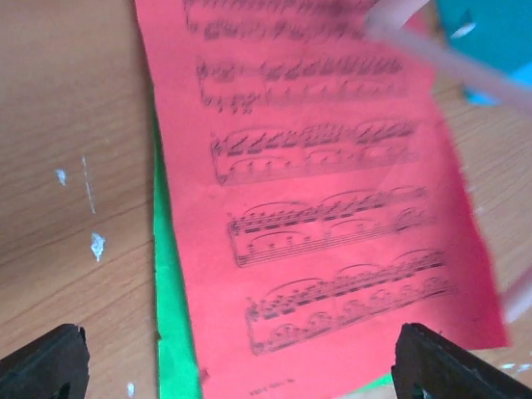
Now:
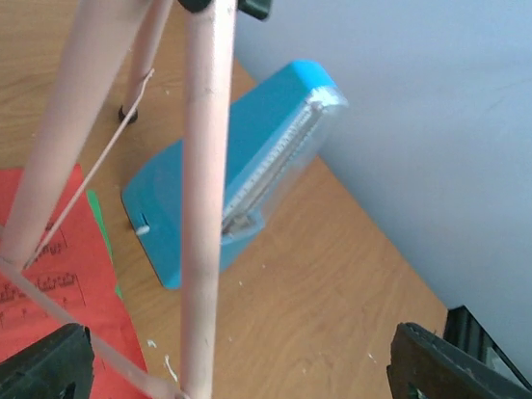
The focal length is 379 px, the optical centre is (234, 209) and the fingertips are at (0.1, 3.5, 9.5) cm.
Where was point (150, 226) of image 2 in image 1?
[476, 22]
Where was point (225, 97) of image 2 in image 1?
out of view
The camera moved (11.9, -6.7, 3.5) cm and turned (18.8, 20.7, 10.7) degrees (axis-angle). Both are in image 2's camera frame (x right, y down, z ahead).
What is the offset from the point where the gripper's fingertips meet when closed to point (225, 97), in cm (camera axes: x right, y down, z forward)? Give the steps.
Same point in image 1: out of view, so can't triangulate
Estimated depth ~ 10.4 cm
Right of the camera = (x - centre x) * depth / focal length = (225 - 234) * 10.4 / 379 = -0.2 cm
Down from the camera = (y - centre y) * depth / focal length = (97 - 209) * 10.4 / 379 = -3.1 cm
Offset = (right, down, depth) - fingertips = (-0.2, -3.1, 10.4) - (0.1, 3.5, 9.5) = (-0.3, -6.6, 0.9) cm
Between the fingers? no
